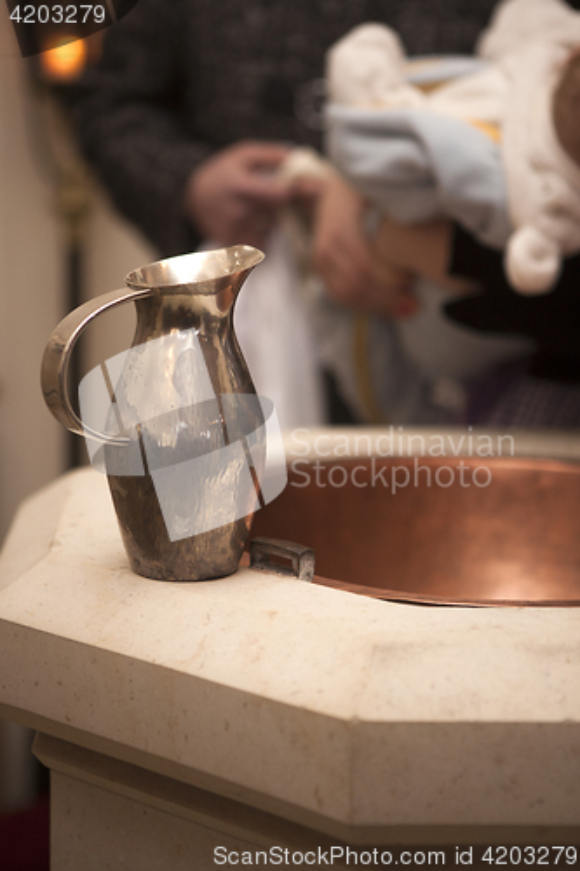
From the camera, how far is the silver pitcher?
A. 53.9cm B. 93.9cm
B
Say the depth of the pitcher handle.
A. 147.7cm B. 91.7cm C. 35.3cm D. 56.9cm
B
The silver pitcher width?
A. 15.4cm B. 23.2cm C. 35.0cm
A
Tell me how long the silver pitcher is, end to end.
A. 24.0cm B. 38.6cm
A
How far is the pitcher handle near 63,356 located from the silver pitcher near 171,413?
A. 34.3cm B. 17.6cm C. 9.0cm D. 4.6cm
C
